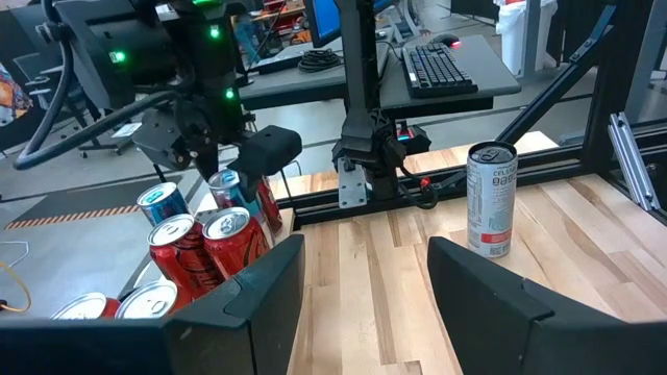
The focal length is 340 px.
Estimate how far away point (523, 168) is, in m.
0.609
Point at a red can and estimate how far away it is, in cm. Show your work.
Location: (235, 239)
Opposite edges: (210, 254), (257, 221)
Span in pixels = √((257 − 210)² + (254 − 221)²) = 57 px
Actual span ≈ 6.1 cm
Depth = focal length × actual span ÷ span in pixels = 340 × 6.1 ÷ 57 = 36.4 cm
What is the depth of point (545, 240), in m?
0.474
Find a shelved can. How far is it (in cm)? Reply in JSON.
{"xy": [161, 202], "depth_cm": 43.1}
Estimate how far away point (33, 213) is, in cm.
293.9
